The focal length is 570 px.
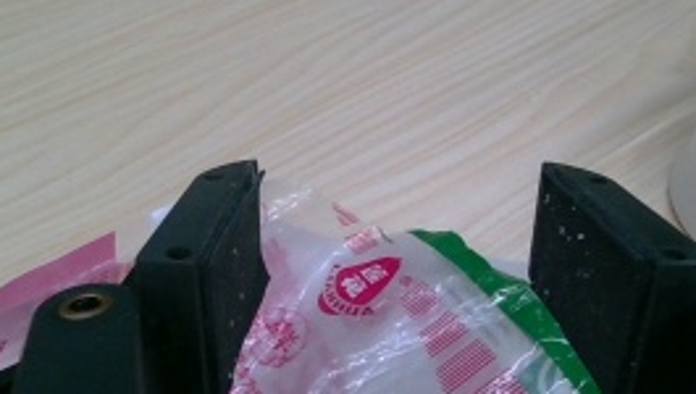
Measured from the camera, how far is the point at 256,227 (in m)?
0.10

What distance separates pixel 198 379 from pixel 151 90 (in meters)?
0.25

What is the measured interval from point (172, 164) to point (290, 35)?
106 millimetres

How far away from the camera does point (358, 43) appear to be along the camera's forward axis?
0.31 metres

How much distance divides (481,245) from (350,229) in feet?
0.21

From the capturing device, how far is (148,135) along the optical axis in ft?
0.91

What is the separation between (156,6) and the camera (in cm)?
34.3

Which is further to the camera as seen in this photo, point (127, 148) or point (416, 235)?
point (127, 148)

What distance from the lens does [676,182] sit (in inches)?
8.99

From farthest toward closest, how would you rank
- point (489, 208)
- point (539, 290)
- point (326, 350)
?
point (489, 208) > point (326, 350) > point (539, 290)

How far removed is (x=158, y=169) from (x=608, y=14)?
25.3 centimetres

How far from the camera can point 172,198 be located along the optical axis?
0.820ft

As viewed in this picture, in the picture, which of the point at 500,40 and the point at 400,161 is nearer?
the point at 400,161

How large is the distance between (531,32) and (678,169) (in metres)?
0.12

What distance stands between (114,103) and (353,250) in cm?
17.3

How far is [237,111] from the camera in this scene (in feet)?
0.92

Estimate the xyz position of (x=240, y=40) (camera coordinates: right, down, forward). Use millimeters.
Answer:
(-60, -87, 318)

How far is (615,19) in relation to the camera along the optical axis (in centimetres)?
31.2

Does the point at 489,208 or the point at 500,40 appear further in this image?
the point at 500,40

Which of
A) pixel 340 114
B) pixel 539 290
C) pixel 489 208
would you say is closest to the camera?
pixel 539 290

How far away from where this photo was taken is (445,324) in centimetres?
16.2

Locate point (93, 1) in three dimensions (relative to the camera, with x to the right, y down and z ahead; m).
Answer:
(-0.156, -0.120, 0.351)

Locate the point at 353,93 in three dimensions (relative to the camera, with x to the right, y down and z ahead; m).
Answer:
(0.003, -0.052, 0.286)
